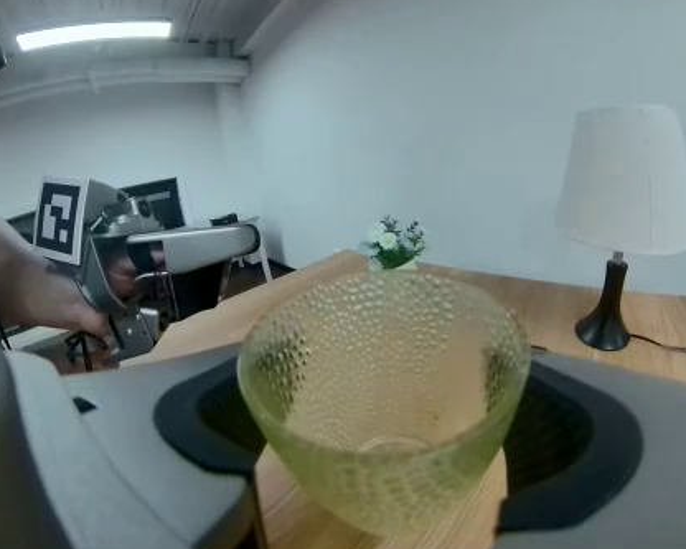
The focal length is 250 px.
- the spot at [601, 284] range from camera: 26.3 inches.
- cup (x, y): [383, 375]
